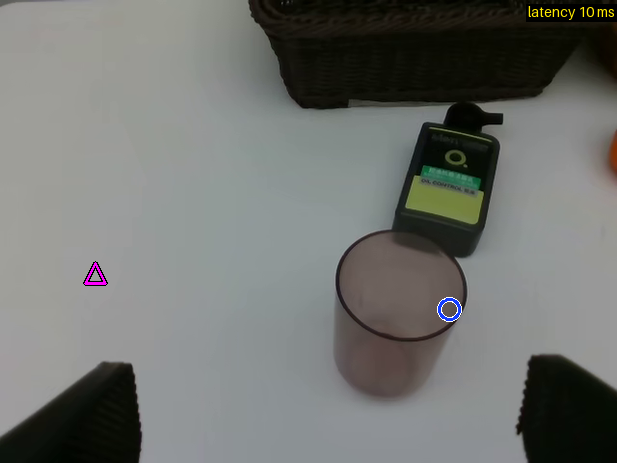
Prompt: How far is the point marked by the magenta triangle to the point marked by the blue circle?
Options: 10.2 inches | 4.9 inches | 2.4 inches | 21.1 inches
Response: 10.2 inches

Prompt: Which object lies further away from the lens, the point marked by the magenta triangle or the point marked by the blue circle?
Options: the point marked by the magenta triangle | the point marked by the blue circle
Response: the point marked by the magenta triangle

